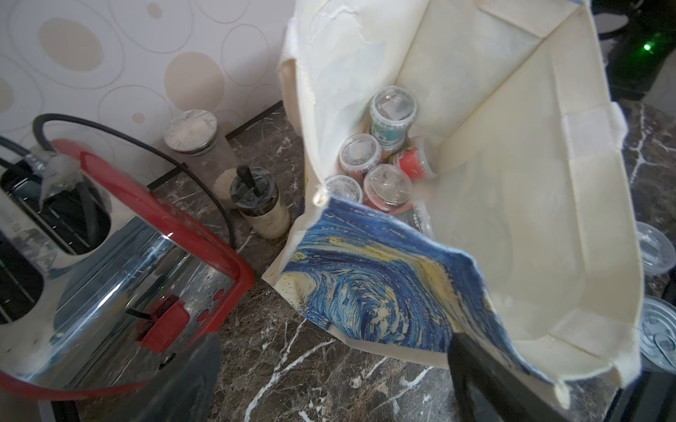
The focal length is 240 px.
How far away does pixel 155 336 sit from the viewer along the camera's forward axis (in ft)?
0.758

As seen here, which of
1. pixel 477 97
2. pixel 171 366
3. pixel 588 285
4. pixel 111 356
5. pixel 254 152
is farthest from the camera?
pixel 254 152

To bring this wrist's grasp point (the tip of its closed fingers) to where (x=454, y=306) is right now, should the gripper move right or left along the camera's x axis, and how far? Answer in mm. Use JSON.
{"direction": "right", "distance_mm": 66}

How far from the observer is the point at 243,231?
41.4 centimetres

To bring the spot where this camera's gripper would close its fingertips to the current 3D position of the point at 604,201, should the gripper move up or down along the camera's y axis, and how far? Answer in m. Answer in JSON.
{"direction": "up", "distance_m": 0.057}

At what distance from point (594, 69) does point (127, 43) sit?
549 mm

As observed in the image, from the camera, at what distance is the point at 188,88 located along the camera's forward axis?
43.3 centimetres

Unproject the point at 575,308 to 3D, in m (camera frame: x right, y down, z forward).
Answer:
(0.175, 0.067, 0.172)

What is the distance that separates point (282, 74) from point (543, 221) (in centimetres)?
25.3

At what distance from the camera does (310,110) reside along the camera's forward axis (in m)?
0.134

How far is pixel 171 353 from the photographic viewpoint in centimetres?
27.7

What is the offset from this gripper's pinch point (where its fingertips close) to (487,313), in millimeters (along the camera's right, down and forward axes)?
(71, -6, 15)

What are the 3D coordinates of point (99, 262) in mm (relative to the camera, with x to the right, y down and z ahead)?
(-203, 42, 203)

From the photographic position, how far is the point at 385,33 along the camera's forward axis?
0.902ft

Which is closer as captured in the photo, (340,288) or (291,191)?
(340,288)

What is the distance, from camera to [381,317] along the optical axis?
23.0cm

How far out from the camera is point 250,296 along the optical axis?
36.8 cm

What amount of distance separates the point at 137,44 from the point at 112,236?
1.002 ft

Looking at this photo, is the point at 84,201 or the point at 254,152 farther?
the point at 254,152

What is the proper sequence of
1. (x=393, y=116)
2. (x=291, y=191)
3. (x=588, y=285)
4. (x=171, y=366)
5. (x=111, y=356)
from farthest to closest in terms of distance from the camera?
(x=291, y=191), (x=393, y=116), (x=111, y=356), (x=588, y=285), (x=171, y=366)

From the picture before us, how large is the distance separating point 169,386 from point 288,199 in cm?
38.1

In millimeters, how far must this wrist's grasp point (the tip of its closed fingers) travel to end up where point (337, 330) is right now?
254

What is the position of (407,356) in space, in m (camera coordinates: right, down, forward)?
(0.062, 0.117, 0.202)

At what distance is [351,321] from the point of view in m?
0.288

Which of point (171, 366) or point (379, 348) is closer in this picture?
point (171, 366)

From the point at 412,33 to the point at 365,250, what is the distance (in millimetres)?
279

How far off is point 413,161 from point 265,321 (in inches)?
12.85
